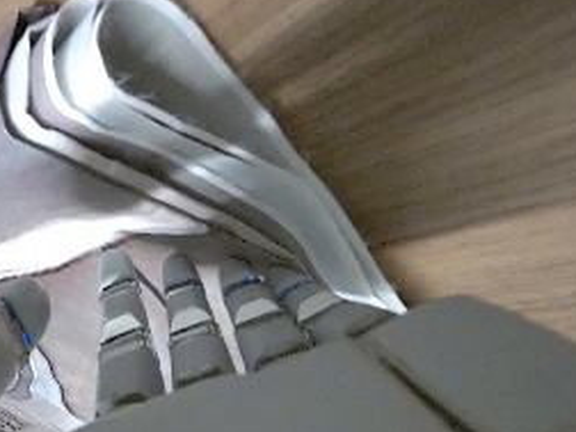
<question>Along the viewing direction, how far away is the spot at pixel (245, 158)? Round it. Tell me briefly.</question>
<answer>Around 15 cm.</answer>
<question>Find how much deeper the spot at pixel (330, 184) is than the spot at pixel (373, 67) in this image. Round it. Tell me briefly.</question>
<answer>The gap is 3 cm.</answer>
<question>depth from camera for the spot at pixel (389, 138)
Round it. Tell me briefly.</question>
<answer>Estimated at 16 cm.</answer>
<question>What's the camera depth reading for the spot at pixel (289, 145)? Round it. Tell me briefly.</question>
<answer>I'd say 15 cm.</answer>
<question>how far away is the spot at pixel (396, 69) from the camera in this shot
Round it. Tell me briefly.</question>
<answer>Somewhere near 14 cm.</answer>
